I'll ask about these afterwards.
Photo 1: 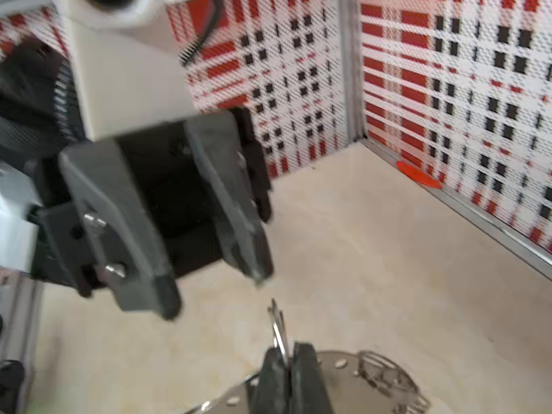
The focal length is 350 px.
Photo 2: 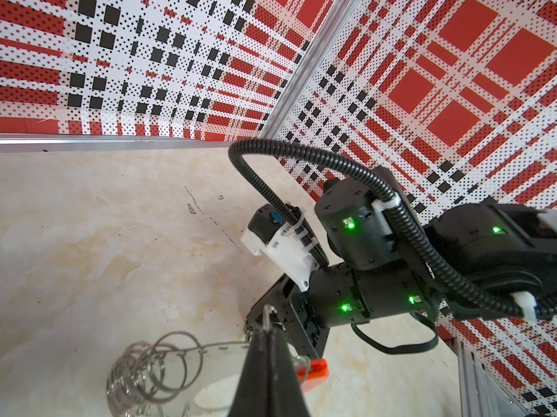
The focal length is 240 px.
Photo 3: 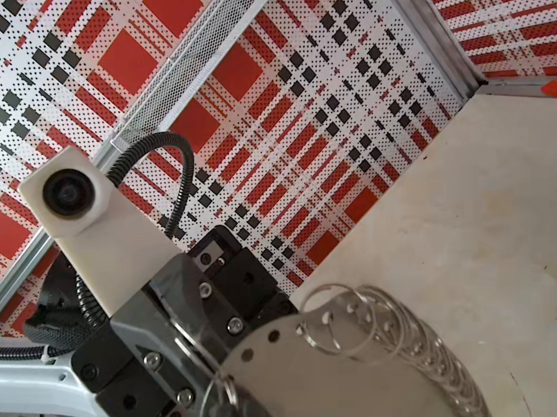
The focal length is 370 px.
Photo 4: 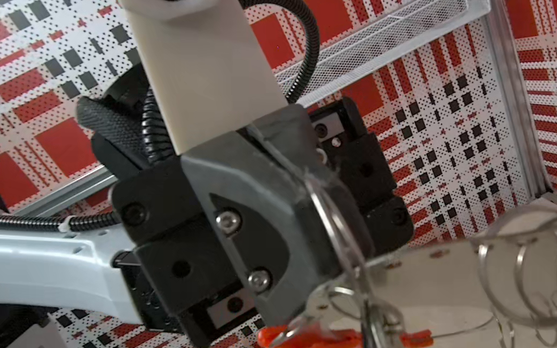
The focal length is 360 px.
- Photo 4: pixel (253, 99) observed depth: 158 millimetres
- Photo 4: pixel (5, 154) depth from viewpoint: 722 millimetres
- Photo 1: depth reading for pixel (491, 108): 522 millimetres
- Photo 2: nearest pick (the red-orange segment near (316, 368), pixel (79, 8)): the red-orange segment near (316, 368)
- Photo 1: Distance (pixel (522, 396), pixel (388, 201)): 338 millimetres
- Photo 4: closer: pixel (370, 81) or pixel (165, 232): pixel (165, 232)
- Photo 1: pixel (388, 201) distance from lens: 649 millimetres
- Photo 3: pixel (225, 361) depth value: 107 millimetres
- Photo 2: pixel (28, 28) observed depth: 284 millimetres
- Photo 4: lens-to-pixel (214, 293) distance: 147 millimetres
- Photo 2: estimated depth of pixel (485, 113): 530 millimetres
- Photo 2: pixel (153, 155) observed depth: 445 millimetres
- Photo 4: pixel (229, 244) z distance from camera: 130 millimetres
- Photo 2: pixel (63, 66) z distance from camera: 334 millimetres
